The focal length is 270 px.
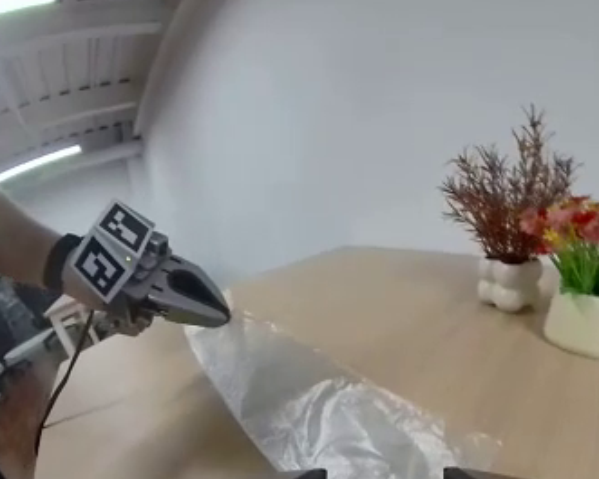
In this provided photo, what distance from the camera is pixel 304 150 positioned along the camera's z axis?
1.278 metres

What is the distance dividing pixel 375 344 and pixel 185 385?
276mm

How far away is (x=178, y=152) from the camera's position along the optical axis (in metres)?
2.783

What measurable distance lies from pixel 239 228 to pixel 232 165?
1.372 feet

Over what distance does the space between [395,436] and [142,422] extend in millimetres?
321

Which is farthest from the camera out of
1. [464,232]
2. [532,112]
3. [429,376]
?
[464,232]

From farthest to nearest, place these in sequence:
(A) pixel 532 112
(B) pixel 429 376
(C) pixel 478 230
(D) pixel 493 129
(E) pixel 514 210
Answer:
(D) pixel 493 129
(A) pixel 532 112
(C) pixel 478 230
(E) pixel 514 210
(B) pixel 429 376

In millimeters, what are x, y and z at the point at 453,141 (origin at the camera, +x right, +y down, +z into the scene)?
(418, -309, 727)

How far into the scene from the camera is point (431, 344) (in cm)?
30.6

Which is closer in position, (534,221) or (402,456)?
(402,456)

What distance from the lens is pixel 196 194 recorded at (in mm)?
2600

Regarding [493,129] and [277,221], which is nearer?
[493,129]

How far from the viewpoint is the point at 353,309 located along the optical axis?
476mm

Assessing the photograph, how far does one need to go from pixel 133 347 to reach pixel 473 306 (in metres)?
0.682

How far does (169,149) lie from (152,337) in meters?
2.881

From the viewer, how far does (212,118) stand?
203.6 centimetres

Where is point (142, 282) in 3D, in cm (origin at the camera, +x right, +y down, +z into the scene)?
(-19.2, 4.2, 33.0)

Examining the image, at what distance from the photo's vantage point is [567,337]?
20.8 centimetres

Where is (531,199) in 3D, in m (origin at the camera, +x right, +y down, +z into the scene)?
(0.296, -0.076, 0.289)

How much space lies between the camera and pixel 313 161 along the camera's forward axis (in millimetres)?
1242

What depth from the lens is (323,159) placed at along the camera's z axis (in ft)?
3.915

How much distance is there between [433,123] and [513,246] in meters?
0.573

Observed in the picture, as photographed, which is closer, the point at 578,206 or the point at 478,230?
the point at 578,206
